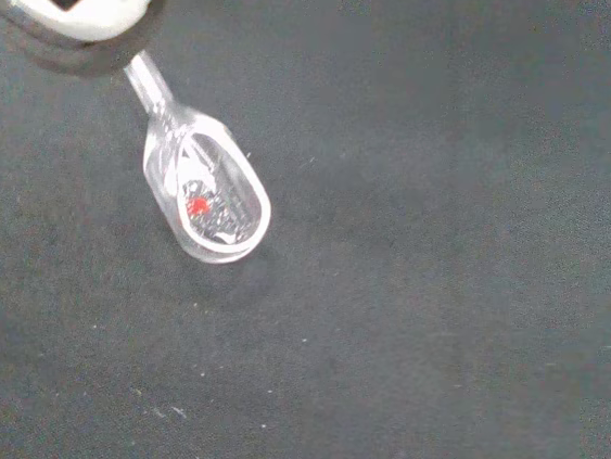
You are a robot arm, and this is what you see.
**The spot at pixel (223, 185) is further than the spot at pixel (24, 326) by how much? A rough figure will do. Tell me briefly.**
47 millimeters behind.

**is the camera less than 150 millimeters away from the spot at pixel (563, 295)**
No.

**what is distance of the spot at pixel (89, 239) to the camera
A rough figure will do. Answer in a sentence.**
That's 242 millimeters.

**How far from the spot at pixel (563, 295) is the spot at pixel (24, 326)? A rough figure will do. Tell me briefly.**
approx 212 millimeters

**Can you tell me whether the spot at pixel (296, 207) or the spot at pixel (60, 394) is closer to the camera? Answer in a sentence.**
The spot at pixel (60, 394) is closer.

